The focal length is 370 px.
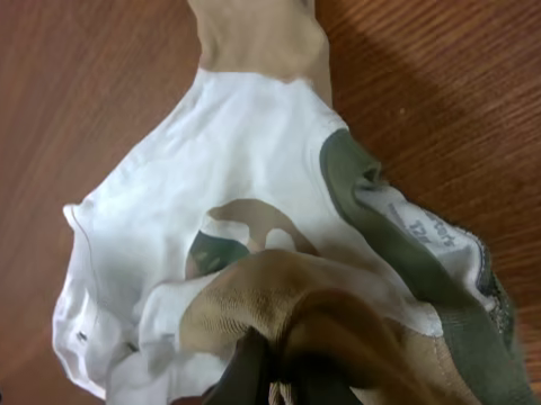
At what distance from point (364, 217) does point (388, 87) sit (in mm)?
51

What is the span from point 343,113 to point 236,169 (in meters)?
0.06

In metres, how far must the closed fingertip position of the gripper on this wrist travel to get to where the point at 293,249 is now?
0.07

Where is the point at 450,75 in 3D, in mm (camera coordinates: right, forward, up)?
(62, 123, 44)

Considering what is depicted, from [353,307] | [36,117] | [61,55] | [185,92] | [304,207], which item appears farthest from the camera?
[36,117]

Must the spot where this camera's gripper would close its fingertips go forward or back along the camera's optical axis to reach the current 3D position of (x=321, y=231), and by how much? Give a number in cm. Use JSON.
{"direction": "forward", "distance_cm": 5.8}

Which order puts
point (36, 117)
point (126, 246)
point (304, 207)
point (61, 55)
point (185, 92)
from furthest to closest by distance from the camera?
1. point (36, 117)
2. point (61, 55)
3. point (126, 246)
4. point (185, 92)
5. point (304, 207)

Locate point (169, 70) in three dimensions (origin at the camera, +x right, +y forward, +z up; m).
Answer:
(-0.057, 0.212, 0.076)

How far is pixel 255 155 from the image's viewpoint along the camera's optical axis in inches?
7.02

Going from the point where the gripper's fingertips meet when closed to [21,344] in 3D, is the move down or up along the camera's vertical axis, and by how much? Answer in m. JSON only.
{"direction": "down", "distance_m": 0.136}

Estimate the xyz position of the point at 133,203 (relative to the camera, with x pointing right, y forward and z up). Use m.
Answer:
(-0.090, 0.247, 0.000)

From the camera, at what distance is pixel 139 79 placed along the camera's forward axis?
0.23 meters

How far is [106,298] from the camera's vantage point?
24.4cm

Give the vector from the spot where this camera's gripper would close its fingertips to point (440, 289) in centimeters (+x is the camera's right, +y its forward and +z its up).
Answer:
(5.3, 2.6, 0.5)

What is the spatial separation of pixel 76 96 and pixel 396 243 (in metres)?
0.26

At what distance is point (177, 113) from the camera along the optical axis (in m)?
0.21

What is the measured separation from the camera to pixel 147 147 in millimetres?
231

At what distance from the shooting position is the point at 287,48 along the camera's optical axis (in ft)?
0.52

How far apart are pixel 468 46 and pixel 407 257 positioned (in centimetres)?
7.5

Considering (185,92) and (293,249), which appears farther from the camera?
(185,92)

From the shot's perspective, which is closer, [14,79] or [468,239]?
[468,239]

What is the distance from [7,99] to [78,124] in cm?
13.6

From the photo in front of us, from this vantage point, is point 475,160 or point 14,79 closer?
point 475,160

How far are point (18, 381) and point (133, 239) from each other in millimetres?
392

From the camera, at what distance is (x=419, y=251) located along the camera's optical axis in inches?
5.01

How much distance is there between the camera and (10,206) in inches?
15.69

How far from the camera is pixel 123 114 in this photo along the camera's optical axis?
246 millimetres
